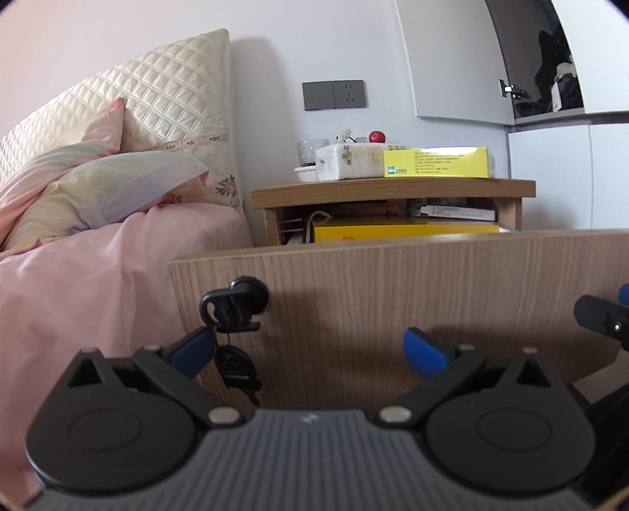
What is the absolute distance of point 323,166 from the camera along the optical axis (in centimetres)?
46.1

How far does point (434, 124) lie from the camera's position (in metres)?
0.72

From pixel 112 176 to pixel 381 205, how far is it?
0.42 meters

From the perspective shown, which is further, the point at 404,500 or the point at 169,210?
the point at 169,210

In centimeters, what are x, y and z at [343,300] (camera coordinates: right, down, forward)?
(1.7, 2.0, 15.4)

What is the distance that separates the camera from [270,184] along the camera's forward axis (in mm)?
771

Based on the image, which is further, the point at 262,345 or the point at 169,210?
the point at 169,210

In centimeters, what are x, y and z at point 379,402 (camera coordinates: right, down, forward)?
(4.2, 8.8, 16.4)

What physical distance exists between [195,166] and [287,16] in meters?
0.58

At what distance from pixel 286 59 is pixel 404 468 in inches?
34.62

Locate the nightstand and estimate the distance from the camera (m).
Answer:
[393,191], 0.334 m

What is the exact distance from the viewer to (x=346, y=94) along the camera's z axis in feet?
2.30

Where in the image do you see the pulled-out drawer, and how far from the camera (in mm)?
[413, 298], 151 mm

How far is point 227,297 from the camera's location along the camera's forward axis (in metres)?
0.14

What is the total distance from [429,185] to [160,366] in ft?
1.11

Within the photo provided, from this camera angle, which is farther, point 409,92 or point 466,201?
point 409,92

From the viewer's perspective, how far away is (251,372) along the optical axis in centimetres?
14.7

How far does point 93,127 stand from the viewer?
512 millimetres

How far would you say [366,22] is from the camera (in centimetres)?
62.9
